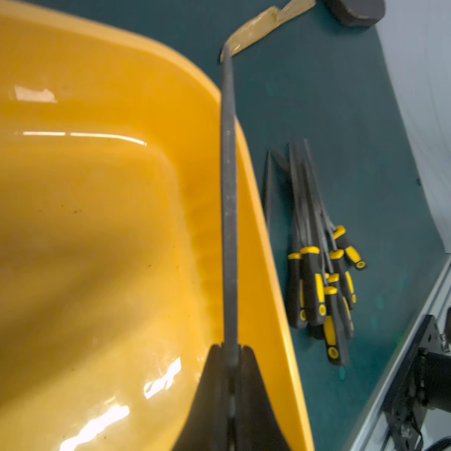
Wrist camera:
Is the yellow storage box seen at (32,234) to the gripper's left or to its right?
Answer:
left
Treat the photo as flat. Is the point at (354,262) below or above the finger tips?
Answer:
above
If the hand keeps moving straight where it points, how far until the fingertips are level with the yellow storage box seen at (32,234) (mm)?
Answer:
45 millimeters
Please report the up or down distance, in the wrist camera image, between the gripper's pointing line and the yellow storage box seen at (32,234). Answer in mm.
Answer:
up: 26 millimeters
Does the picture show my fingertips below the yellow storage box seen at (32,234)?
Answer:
yes
